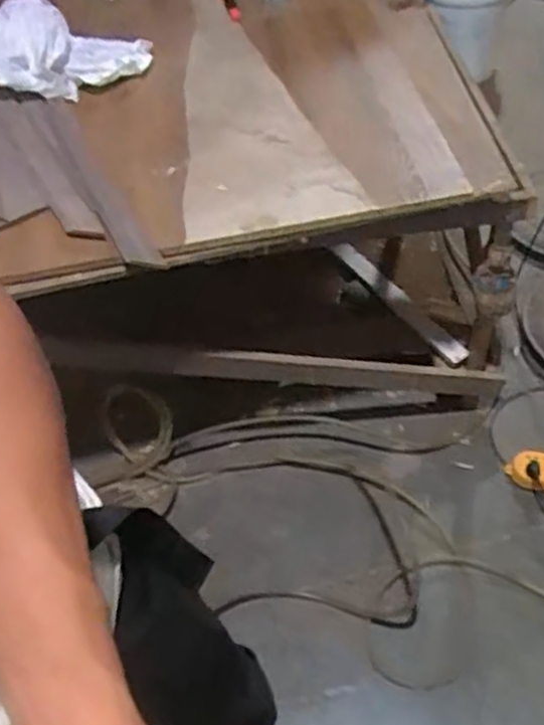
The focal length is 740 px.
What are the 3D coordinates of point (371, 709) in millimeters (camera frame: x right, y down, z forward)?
(169, 579, 1263)

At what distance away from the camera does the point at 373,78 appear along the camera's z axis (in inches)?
50.56

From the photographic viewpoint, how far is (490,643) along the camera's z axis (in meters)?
1.297

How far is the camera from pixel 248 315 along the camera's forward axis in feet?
5.222

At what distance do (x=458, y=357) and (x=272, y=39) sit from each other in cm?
74.6

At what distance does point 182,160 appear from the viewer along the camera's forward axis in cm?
121.1

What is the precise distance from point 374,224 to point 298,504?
2.028 ft

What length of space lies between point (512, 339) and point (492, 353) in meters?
0.156

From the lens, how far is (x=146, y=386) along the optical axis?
154.5 cm

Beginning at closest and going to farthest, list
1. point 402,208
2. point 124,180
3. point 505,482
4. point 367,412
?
1. point 402,208
2. point 124,180
3. point 505,482
4. point 367,412

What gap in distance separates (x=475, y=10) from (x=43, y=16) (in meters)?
1.207

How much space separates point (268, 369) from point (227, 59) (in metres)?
0.582

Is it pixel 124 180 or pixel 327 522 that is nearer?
pixel 124 180

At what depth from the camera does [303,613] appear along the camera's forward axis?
1.365 metres

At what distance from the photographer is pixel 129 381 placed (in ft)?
4.966

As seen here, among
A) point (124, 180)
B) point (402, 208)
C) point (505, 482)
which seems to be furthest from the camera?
point (505, 482)

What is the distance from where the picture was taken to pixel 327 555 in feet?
4.618

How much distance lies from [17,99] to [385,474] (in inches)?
38.78

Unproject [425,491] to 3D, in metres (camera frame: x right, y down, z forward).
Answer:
(0.310, 0.258, 1.476)

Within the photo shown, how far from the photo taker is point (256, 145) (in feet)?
3.867

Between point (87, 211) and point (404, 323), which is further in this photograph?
point (404, 323)

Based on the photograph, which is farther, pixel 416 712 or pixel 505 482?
pixel 505 482

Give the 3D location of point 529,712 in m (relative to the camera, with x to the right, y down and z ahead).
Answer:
(0.428, 0.580, 1.228)
